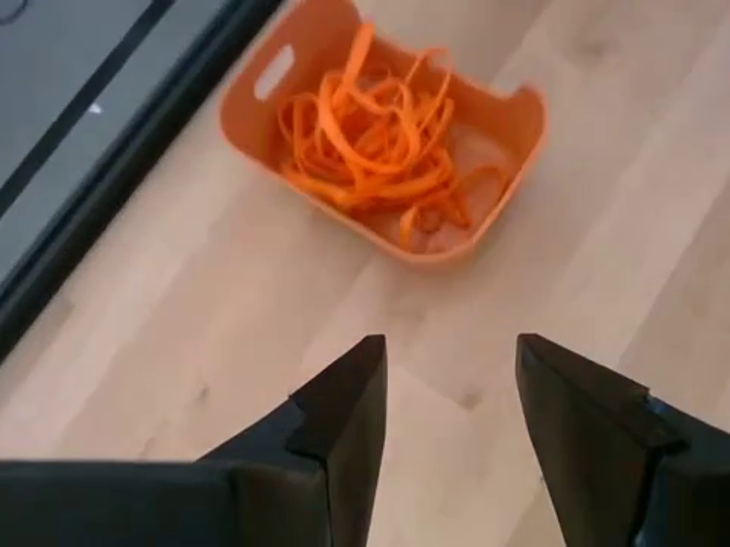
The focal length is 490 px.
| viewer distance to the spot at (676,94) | 26.6 centimetres |
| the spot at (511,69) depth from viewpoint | 29.3 centimetres |
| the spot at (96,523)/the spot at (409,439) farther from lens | the spot at (409,439) |
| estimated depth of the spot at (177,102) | 32.2 centimetres |
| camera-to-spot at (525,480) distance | 23.5 centimetres |
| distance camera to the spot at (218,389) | 28.3 centimetres |
